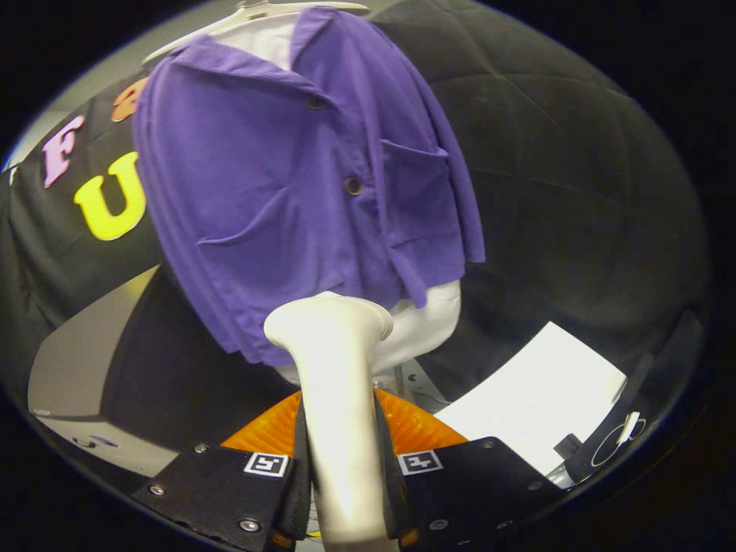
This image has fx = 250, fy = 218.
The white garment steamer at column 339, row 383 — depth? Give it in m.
0.115 meters

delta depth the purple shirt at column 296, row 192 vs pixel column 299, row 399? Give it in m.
0.137 meters

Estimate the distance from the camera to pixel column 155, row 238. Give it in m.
0.617 meters

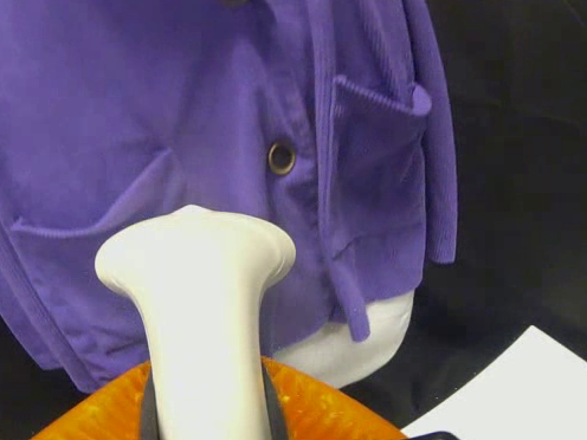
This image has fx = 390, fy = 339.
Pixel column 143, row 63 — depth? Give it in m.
0.206 meters

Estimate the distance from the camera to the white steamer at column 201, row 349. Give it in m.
0.119 meters

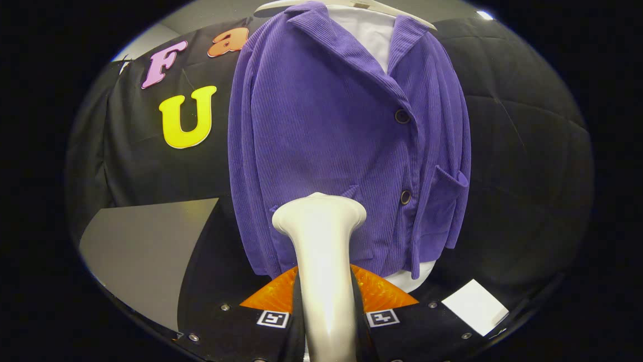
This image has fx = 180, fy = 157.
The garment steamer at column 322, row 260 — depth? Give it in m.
0.116 meters

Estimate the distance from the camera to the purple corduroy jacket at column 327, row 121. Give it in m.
0.216 meters

